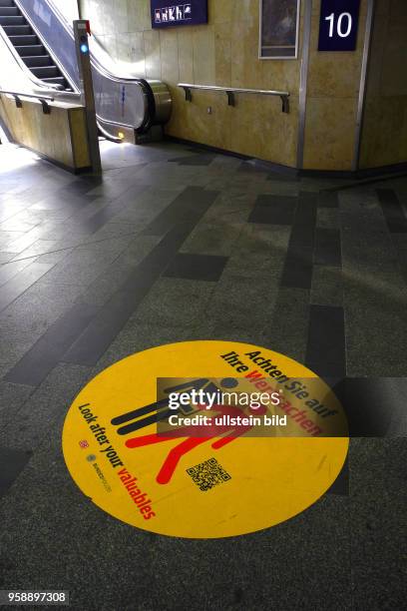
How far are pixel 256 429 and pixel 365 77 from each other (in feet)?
19.0

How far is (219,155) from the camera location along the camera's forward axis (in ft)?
29.7

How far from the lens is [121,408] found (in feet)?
9.37

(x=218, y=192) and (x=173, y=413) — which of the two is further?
(x=218, y=192)

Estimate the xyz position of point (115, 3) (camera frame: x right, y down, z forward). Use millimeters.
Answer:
(-1758, -6008, 10086)

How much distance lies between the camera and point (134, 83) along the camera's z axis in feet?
31.7

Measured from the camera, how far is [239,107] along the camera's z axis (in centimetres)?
829

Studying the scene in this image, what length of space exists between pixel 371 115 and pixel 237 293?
4423 mm

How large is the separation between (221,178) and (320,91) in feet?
5.90

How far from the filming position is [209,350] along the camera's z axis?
3361 mm

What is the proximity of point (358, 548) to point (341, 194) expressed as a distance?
215 inches

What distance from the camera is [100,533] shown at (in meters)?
2.15

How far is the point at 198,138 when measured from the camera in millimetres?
9547

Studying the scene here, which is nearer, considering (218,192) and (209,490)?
(209,490)

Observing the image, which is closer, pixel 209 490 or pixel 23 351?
pixel 209 490

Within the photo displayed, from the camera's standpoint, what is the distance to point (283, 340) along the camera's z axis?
3.49m

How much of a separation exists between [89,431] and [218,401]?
28.7 inches

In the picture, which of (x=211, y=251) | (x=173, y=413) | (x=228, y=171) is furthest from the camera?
(x=228, y=171)

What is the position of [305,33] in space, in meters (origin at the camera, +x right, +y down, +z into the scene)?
(1.35, -3.59, 6.69)

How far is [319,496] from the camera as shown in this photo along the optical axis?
7.54ft

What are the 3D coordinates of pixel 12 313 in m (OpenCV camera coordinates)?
(-1.49, 0.07, 3.95)

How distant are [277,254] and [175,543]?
3304 mm

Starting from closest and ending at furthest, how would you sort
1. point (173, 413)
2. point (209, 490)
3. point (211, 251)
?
point (209, 490)
point (173, 413)
point (211, 251)
